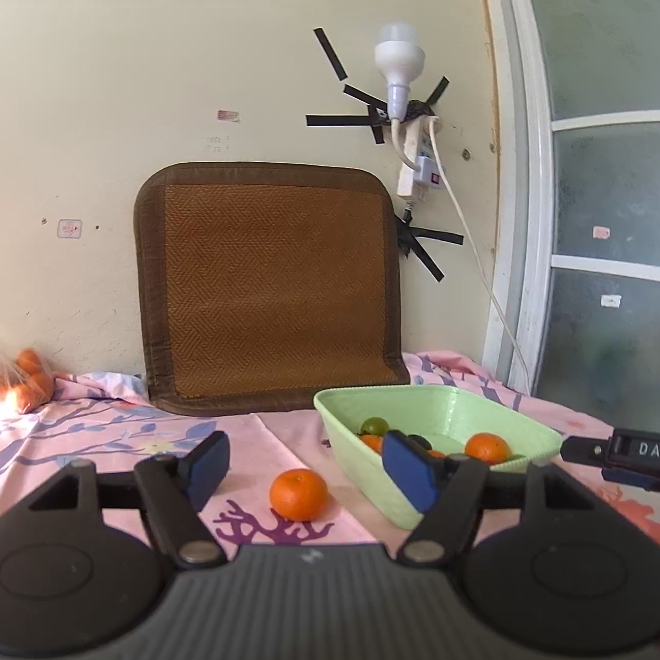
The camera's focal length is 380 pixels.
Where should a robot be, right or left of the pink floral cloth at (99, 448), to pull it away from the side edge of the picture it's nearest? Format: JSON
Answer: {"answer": "right"}
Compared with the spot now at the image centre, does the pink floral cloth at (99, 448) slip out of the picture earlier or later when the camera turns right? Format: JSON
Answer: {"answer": "earlier"}
